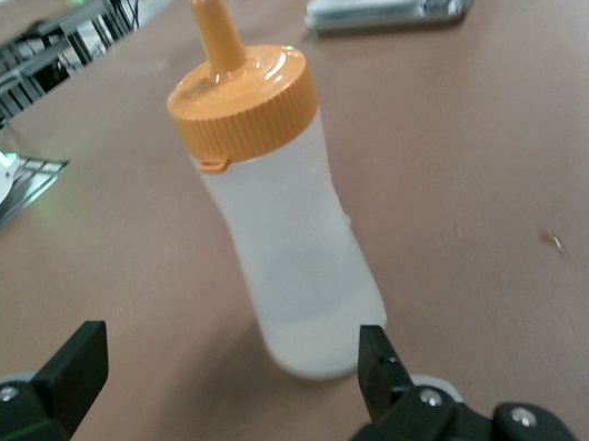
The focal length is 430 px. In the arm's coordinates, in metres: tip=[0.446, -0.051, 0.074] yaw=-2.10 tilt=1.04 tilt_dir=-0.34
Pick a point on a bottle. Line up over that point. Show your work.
Bottle: at (243, 110)
Where the gripper would land: (296, 418)
Gap right in the image ≈ 0.029 m (measured parallel to the ground, though from here the point appears left of the landing spot)
Gap up in the image ≈ 0.029 m
Image right, in the arm's axes = (cos(yaw), sin(yaw)) = (cos(-2.10), sin(-2.10)) = (-0.505, -0.863)
Image up, in the arm's axes = (-sin(yaw), cos(yaw)) = (0.863, -0.505)
Move = gap right * image right + gap up * image up = 0.029 * (-0.505, -0.863) + 0.029 * (0.863, -0.505) = (0.010, -0.040) m
New position = tip + move = (0.446, -0.051) + (0.010, -0.040) = (0.456, -0.091) m
Length of the move = sqrt(0.010^2 + (-0.040)^2) = 0.041 m
Lined up already (within 0.02 m)? 0.041 >= 0.02, so no
